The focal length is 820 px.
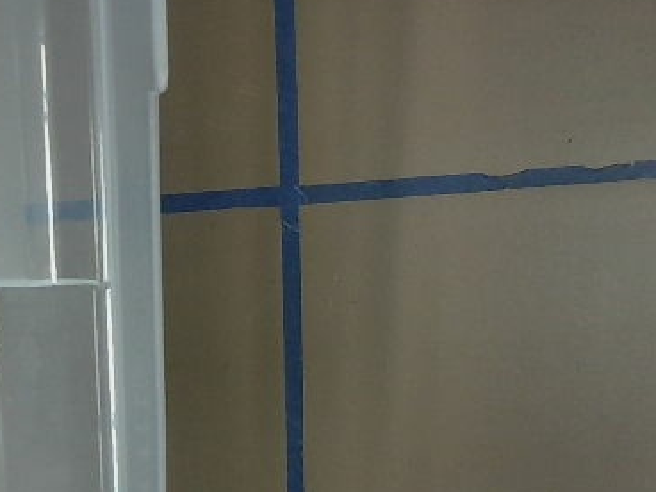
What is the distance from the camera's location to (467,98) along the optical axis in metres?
0.43

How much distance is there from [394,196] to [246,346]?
11.2 cm

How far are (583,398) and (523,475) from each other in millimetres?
58

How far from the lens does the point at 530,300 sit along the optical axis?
0.47m

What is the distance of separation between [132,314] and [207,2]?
8.30 inches

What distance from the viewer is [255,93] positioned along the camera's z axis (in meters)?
0.40

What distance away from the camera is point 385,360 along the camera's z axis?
1.513 feet

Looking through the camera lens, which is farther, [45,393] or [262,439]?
[262,439]

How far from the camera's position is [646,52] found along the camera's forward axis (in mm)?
445

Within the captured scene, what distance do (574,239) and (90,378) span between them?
273 mm

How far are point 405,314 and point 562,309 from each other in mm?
91

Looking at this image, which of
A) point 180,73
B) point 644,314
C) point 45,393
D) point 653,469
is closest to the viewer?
point 180,73

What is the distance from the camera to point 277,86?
0.41 m

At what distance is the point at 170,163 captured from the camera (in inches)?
15.91

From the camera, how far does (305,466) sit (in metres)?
0.47

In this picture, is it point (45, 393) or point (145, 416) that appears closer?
point (145, 416)

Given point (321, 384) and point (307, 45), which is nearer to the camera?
point (307, 45)

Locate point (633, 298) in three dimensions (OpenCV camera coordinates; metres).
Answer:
(0.172, 0.030, 0.486)

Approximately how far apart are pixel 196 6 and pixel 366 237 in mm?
146

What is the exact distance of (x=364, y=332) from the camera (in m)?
0.45

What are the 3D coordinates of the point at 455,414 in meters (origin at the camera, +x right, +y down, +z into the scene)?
(0.072, 0.097, 0.481)

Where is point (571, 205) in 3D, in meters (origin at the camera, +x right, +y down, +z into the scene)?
(0.130, -0.022, 0.461)

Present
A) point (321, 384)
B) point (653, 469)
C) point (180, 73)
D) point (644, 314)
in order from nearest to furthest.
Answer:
point (180, 73)
point (321, 384)
point (644, 314)
point (653, 469)
